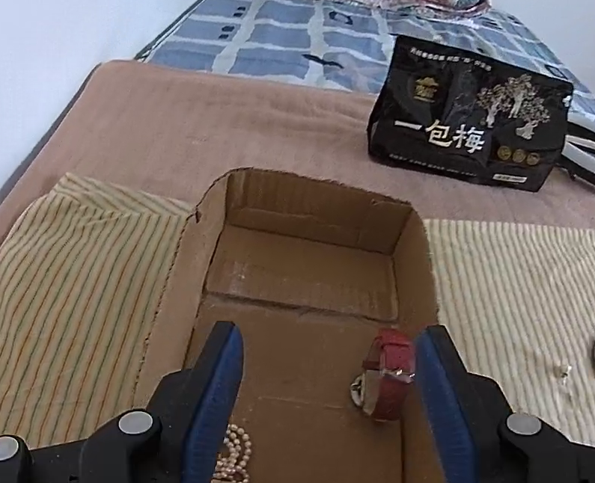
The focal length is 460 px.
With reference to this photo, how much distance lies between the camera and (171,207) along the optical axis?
1.365 feet

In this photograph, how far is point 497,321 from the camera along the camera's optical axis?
1.218ft

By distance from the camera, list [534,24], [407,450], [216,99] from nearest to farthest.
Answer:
[407,450] < [216,99] < [534,24]

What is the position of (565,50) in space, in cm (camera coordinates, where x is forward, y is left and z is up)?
(155.4, -110.0, 78.3)

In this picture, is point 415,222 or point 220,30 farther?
point 220,30

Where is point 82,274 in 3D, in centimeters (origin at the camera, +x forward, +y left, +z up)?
(34.5, 17.4, -2.8)

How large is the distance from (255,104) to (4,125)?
1.043 feet

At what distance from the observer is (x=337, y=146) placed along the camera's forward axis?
540 millimetres

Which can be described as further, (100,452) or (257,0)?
(257,0)

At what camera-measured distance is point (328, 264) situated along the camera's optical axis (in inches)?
15.35

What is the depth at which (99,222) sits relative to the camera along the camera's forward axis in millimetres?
388

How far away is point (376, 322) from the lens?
35.3 cm

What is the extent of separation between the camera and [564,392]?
1.059ft

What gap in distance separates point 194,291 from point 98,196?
15.7cm

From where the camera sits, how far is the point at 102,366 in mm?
295

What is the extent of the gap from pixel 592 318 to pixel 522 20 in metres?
1.573

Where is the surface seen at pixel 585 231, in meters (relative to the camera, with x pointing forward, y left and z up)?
(0.476, -0.343, 0.009)

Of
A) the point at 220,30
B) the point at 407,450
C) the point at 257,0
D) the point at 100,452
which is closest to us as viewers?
the point at 100,452

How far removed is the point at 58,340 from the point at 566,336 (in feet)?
1.394

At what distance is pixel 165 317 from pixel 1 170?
11.64 inches

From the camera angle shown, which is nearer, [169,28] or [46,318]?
[46,318]

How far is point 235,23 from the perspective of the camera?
0.883m

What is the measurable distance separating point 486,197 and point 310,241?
0.785 ft
